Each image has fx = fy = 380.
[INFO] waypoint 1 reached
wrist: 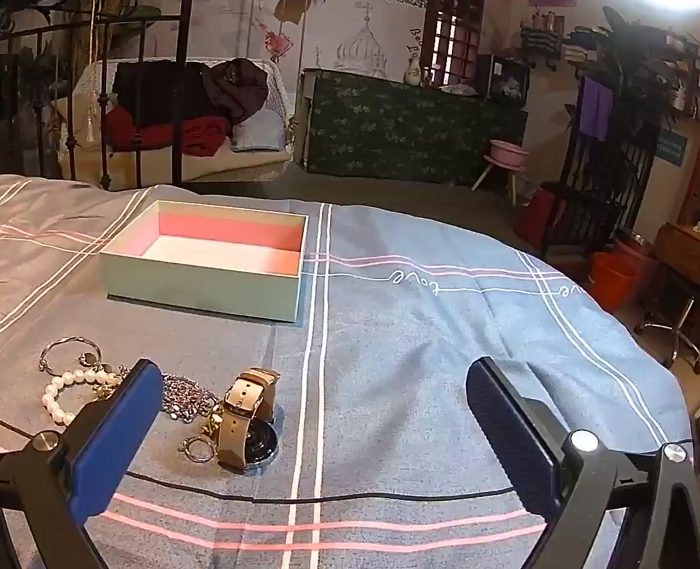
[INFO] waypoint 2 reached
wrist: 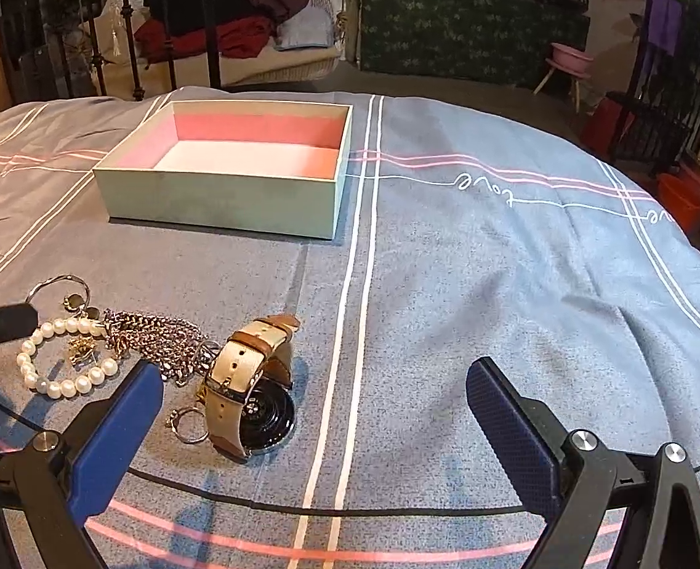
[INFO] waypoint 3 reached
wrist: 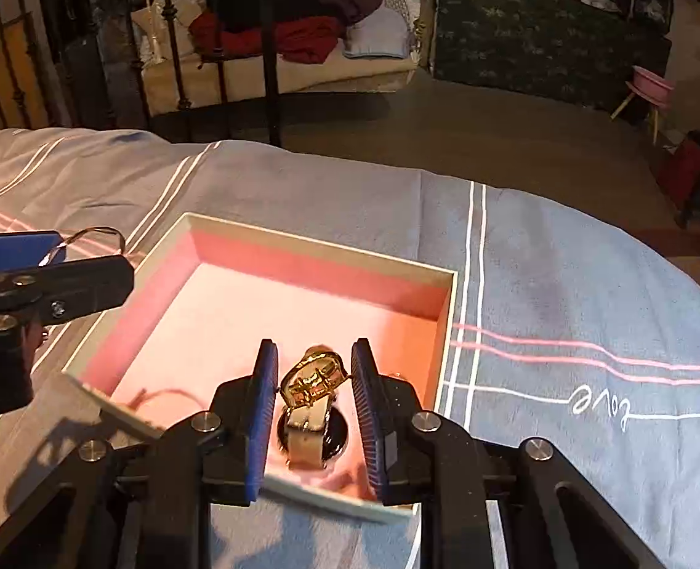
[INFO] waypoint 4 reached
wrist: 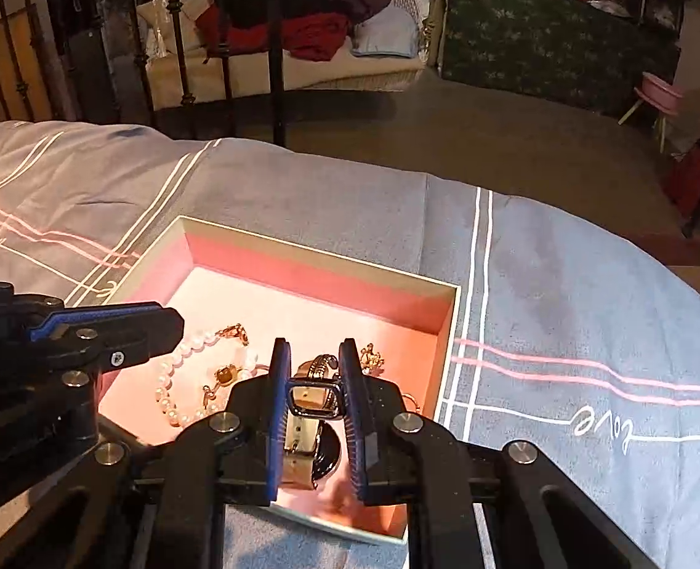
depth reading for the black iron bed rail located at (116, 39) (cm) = 151.7
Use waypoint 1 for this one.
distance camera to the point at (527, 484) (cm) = 7.0
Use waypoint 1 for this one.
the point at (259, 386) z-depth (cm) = 20.5
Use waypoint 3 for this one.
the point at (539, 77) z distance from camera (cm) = 194.8
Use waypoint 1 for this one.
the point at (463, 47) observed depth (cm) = 272.6
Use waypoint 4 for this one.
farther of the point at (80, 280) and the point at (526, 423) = point at (80, 280)
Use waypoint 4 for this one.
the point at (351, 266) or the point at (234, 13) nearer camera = point at (351, 266)
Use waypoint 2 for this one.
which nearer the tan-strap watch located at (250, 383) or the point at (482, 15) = tan-strap watch located at (250, 383)
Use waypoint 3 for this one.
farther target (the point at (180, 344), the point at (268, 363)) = point at (180, 344)
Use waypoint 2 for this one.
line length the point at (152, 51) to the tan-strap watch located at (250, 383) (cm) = 161.1
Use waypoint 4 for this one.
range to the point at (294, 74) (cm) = 117.4
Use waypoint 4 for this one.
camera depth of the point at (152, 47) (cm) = 114.5
